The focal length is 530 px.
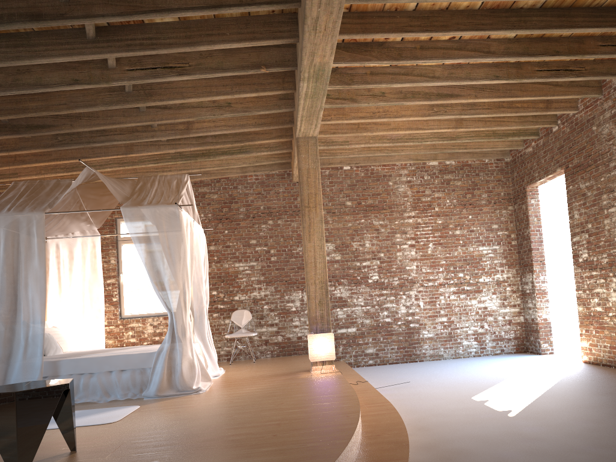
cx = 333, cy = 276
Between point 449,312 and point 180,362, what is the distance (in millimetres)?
5560

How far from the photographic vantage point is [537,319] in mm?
9400

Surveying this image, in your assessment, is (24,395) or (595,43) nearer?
(24,395)

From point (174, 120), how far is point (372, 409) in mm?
3851

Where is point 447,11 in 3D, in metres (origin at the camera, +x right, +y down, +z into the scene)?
(1.09, -2.58, 5.14)

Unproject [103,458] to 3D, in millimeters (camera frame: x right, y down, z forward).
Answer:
(-1435, 1135, 3313)

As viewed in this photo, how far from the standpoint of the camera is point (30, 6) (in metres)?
4.19

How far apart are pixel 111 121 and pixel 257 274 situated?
3.81 metres

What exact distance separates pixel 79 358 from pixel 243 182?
473 centimetres

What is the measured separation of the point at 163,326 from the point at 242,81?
16.0ft

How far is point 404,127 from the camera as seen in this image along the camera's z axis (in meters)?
8.07

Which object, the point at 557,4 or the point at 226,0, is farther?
the point at 557,4

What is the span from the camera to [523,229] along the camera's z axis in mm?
9710

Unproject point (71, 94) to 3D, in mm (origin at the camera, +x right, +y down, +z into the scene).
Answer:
(-2930, -2027, 5903)

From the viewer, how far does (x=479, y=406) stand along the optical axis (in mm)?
5475

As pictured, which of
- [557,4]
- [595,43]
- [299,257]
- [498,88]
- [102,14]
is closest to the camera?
[102,14]

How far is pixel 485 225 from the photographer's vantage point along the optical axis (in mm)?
9996

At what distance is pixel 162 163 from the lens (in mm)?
8277

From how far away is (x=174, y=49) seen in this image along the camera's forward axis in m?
4.88

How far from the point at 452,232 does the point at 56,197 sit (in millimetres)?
6595

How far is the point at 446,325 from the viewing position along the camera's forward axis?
9.80m

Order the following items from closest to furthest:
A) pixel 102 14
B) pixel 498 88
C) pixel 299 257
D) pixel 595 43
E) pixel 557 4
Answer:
pixel 102 14, pixel 557 4, pixel 595 43, pixel 498 88, pixel 299 257

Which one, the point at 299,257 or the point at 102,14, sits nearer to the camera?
the point at 102,14
